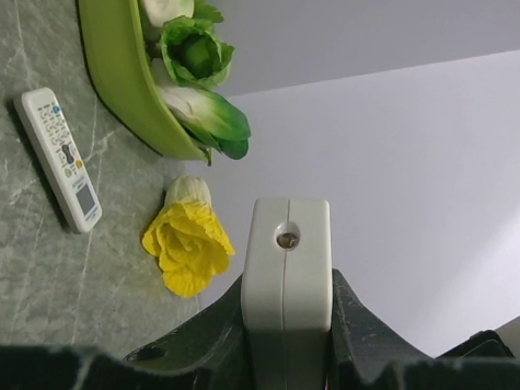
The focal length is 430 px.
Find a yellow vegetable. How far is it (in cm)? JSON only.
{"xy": [191, 244], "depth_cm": 65.4}
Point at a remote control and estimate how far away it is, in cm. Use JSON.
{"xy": [37, 105], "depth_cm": 35.8}
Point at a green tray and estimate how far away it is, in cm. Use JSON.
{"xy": [111, 20], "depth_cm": 49.8}
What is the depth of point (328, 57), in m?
0.936
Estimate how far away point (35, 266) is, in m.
0.351
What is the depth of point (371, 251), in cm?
91.9
